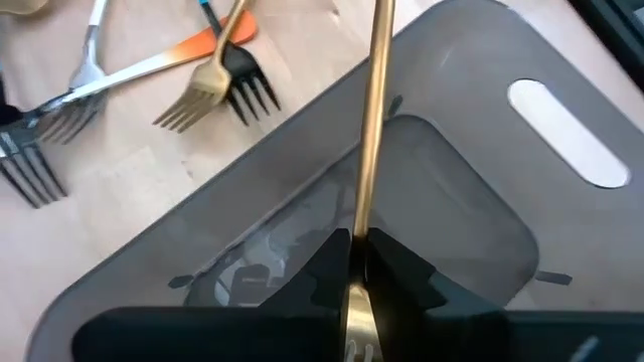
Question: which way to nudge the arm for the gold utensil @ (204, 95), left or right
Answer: Left.

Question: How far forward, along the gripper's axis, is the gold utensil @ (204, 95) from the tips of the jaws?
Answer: 9.8cm.

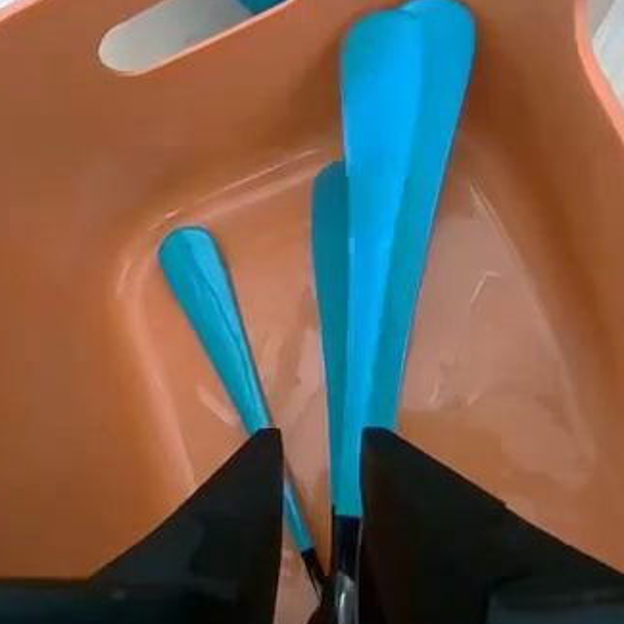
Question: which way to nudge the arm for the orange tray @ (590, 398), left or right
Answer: Right.

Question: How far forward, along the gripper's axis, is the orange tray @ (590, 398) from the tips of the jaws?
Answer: 4.7cm.

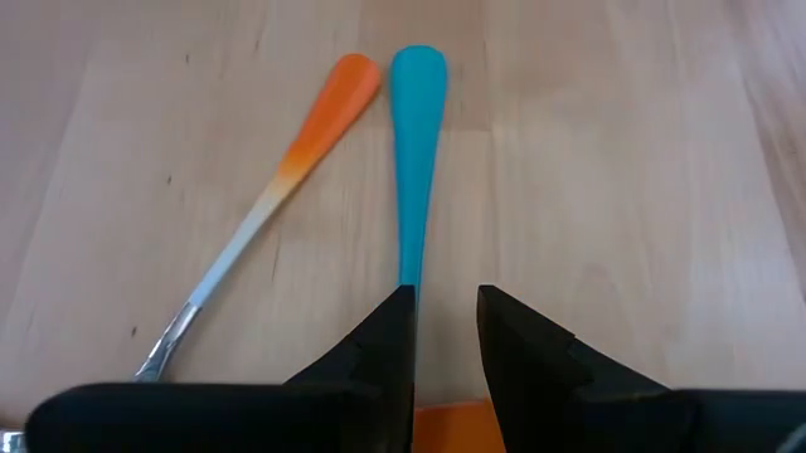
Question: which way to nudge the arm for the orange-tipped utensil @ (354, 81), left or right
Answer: Left.

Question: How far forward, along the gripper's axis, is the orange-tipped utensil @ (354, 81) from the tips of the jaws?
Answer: 5.0cm.

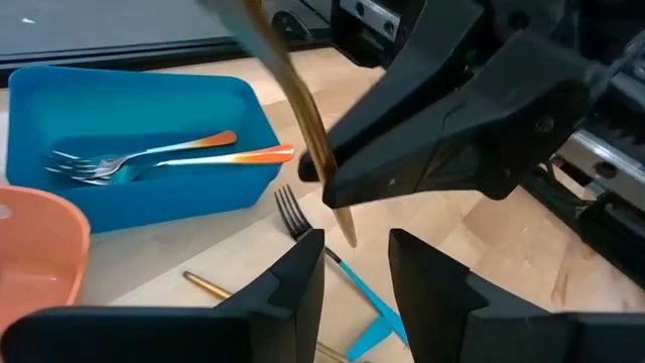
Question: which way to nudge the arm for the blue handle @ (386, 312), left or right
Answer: Right.

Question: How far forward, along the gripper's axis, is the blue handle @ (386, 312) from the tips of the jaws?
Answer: 14.9cm.

